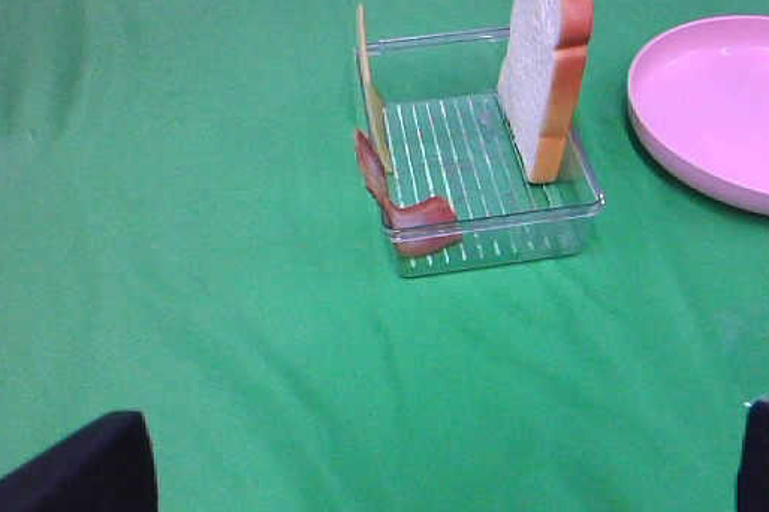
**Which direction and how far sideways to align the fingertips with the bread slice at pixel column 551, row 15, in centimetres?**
Right 6.7cm.

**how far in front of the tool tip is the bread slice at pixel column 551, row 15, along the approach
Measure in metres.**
~0.364m.

